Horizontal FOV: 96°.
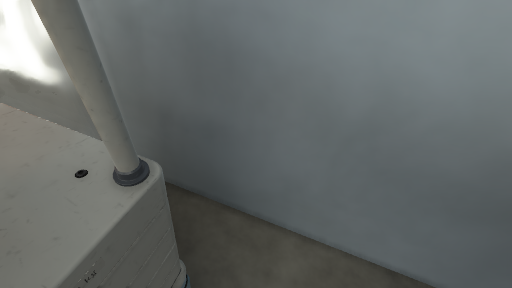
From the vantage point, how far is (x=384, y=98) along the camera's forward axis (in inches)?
21.88

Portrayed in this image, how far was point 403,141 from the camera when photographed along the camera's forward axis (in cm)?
60.3

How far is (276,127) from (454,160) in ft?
1.53

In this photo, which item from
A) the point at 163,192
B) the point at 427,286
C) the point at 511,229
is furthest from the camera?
the point at 427,286

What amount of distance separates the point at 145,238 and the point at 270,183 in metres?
0.54

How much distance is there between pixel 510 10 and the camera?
1.315 ft

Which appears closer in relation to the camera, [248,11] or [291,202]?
[248,11]

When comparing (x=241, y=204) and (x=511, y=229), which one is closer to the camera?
(x=511, y=229)

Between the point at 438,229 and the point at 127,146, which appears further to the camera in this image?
the point at 438,229

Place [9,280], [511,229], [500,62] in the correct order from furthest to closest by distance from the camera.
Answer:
1. [511,229]
2. [500,62]
3. [9,280]

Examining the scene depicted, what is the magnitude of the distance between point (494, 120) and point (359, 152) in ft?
0.94

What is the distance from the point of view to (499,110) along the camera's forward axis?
49.2cm

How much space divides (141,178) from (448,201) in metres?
0.80

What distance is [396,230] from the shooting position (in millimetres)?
797

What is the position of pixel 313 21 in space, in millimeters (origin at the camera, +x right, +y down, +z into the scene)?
(127, -271, 511)

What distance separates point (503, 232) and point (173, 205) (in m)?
1.13

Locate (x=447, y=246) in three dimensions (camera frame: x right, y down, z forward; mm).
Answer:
(632, 338, 763)

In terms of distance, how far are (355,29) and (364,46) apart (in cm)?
4.2

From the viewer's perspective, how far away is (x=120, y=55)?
0.75 metres

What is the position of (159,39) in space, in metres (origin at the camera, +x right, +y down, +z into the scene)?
(-0.279, -0.302, 0.667)

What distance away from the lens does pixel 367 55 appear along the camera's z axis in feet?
1.69

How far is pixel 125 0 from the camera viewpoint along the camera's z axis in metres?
0.63

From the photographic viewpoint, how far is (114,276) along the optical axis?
1.107 feet
